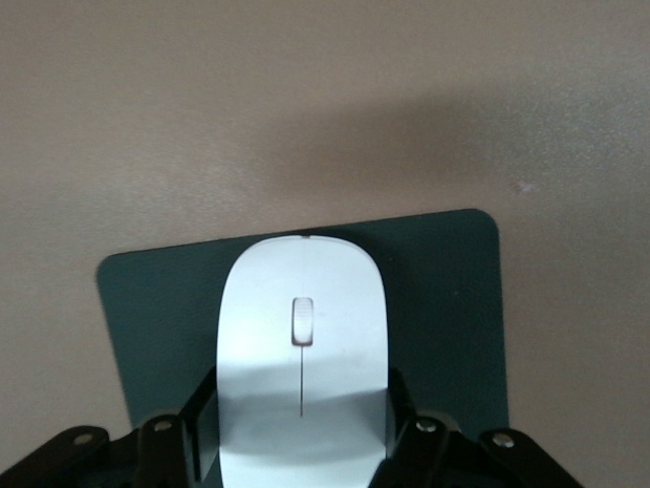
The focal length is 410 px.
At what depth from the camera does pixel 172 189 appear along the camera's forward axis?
159 millimetres

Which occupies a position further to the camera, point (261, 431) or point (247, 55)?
point (247, 55)

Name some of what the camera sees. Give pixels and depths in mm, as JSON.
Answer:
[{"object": "mouse", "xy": [303, 353], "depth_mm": 126}, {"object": "mat", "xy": [463, 306], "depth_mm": 160}]

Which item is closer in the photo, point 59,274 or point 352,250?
point 352,250

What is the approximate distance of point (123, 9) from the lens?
0.150 m

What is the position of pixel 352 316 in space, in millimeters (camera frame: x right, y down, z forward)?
(9, 23, 128)

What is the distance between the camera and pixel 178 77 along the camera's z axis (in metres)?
0.152

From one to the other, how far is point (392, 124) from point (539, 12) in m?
0.065

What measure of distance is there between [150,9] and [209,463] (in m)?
0.160

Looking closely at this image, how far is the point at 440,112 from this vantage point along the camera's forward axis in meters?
0.150

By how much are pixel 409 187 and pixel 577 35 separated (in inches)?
3.16

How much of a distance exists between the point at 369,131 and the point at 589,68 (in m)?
0.083

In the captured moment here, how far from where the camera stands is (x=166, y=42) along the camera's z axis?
0.151 metres

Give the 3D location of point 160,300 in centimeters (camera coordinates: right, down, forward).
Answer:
(-6.7, 2.3, 16.5)

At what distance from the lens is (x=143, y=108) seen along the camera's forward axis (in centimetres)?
15.5

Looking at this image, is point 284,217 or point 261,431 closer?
point 261,431

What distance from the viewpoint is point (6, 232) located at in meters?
0.164

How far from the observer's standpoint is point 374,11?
14.6 cm
